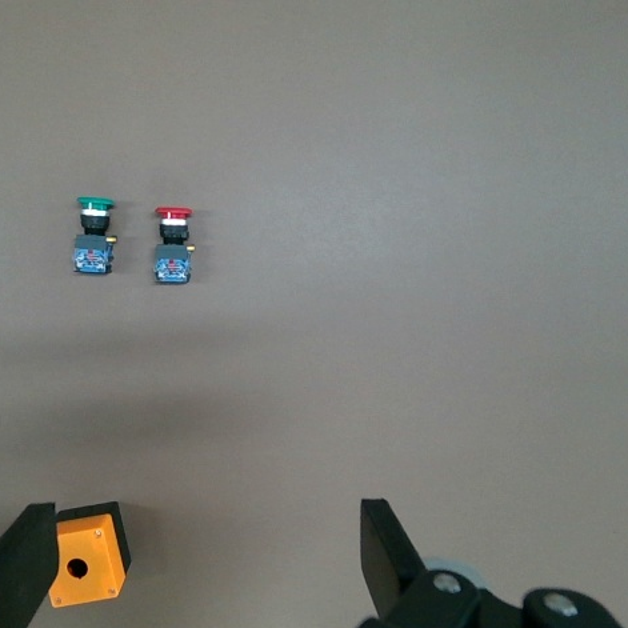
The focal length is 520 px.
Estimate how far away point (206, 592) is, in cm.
60.5
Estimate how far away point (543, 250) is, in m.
0.55
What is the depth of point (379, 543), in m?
0.13
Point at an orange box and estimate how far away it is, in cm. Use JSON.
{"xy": [90, 552], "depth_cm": 53.5}
